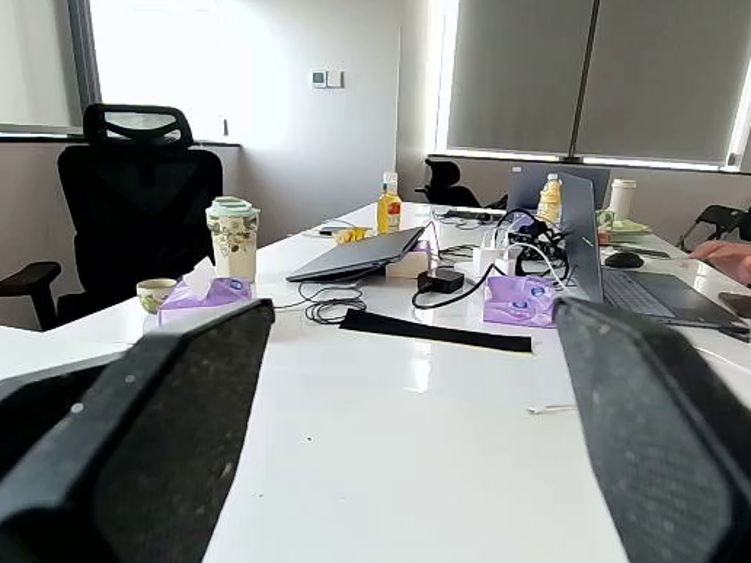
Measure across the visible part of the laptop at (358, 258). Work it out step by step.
Actual span ≈ 25.0 cm
Edge pixels: (289, 275), (413, 245)
Span in pixels = √((413 - 289)² + (275 - 245)²) = 128 px
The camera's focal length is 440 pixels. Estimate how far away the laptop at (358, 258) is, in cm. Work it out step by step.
Depth = focal length × actual span / span in pixels = 440 × 25.0 / 128 = 85.9 cm
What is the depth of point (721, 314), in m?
0.796
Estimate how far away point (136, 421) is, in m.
0.059
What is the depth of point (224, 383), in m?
0.082
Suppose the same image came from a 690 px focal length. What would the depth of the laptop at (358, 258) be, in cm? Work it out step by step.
Depth = focal length × actual span / span in pixels = 690 × 25.0 / 128 = 134.8 cm
